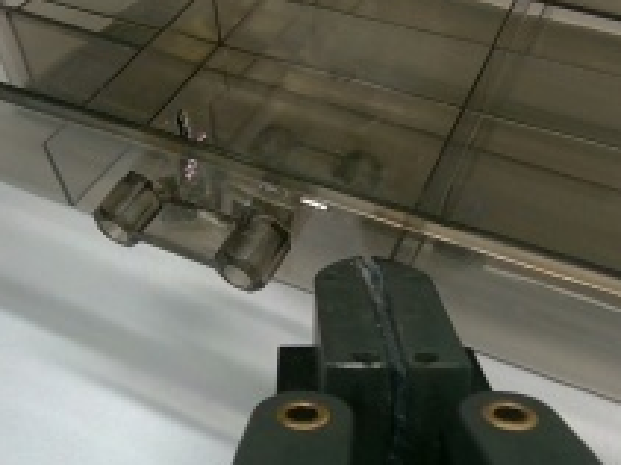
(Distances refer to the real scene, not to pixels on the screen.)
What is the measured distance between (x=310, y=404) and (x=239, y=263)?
3.8cm

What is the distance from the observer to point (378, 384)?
0.074 m

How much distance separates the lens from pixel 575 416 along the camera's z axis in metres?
0.140

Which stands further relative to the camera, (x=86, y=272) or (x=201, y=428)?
(x=86, y=272)

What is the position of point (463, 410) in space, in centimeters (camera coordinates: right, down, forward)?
(1.7, 1.9, 6.8)

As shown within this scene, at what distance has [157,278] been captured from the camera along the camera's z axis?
0.169 m

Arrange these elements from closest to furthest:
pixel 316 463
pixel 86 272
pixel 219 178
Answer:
pixel 316 463 < pixel 219 178 < pixel 86 272

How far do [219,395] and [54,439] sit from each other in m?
0.037

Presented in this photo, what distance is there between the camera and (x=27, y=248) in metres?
0.176

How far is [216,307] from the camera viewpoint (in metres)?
0.162

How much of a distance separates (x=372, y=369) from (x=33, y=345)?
11.0 centimetres

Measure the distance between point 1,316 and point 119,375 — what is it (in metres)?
0.037

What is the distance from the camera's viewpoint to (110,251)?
175 mm

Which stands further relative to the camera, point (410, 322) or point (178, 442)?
point (178, 442)

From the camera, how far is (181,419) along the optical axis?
0.141m

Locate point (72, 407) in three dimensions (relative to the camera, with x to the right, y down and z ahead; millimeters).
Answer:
(-54, 40, 143)

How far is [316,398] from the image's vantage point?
0.230 feet

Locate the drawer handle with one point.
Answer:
(195, 231)
